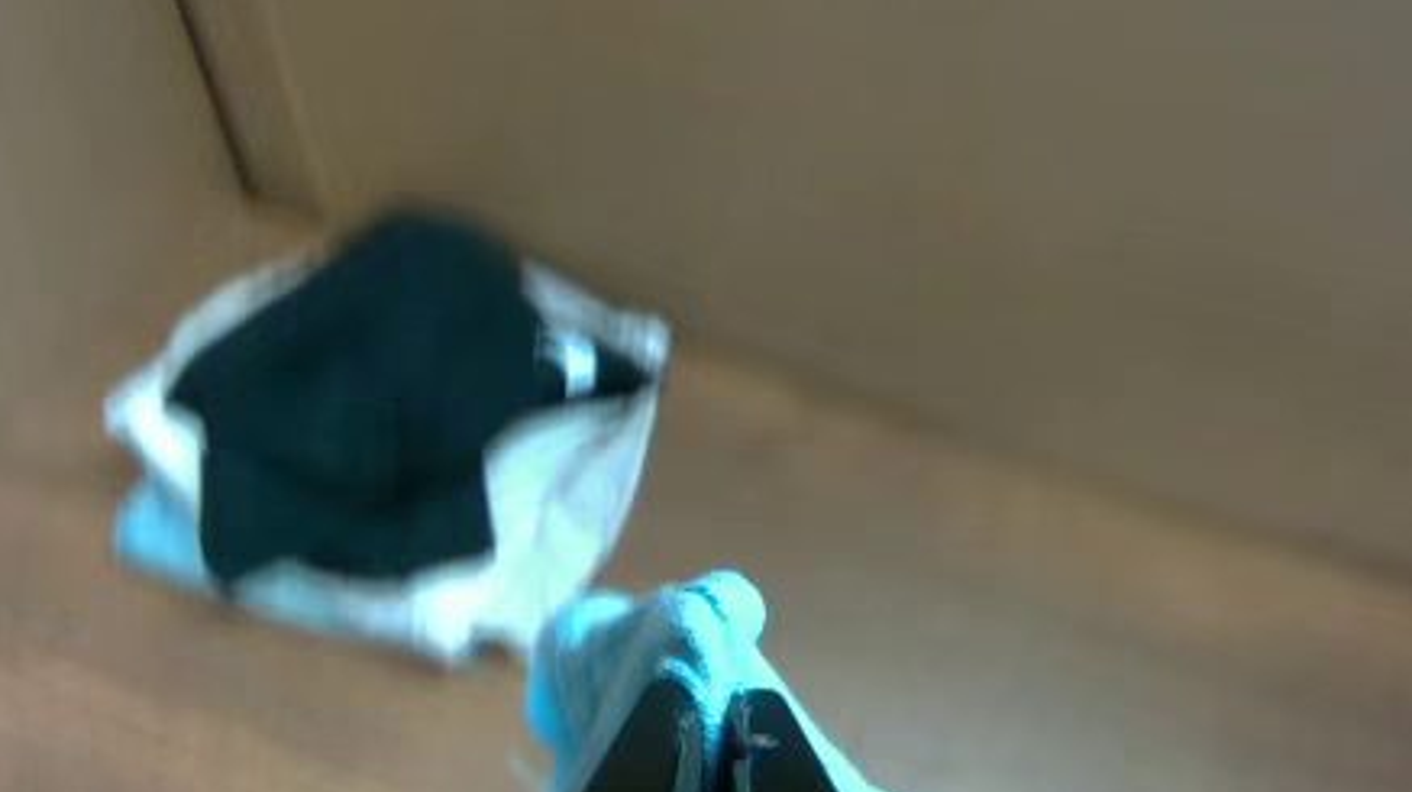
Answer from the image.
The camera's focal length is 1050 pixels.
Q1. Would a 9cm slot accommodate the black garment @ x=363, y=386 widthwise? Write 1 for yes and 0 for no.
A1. 0

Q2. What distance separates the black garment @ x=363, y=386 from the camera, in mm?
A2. 579mm.

